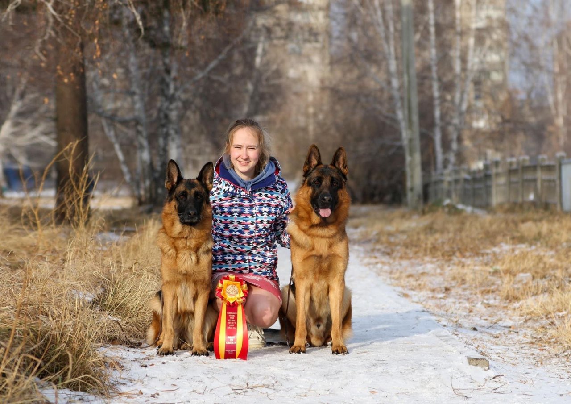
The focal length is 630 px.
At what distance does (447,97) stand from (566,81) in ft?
25.4

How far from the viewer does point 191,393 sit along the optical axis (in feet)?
12.2

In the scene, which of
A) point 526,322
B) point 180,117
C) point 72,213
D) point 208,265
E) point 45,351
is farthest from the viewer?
point 180,117

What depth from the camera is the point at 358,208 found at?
81.4 ft

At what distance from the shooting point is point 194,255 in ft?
15.4

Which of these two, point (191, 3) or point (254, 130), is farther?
point (191, 3)

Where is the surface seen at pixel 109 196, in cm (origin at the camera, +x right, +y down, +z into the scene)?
(-210, -6, 750)

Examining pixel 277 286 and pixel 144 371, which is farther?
pixel 277 286

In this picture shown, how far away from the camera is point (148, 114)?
78.7 feet

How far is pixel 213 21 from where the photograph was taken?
10703mm

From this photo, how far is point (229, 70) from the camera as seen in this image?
2212 centimetres

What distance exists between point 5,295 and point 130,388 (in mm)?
1264

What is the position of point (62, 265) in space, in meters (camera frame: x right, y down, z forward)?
(-2.12, 0.60, 5.96)

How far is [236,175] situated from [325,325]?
4.79 ft

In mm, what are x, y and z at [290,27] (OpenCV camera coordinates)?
(146, -5438, 19609)

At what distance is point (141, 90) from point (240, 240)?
50.1 ft

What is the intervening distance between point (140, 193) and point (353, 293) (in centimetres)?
1583

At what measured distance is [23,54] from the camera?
13.9m

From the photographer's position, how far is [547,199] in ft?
48.8

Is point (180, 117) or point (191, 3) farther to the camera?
point (180, 117)

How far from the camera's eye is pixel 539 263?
27.9 ft

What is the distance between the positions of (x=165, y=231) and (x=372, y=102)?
19335 mm

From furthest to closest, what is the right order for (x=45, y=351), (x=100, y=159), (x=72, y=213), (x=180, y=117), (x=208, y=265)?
(x=100, y=159) > (x=180, y=117) > (x=72, y=213) > (x=208, y=265) > (x=45, y=351)
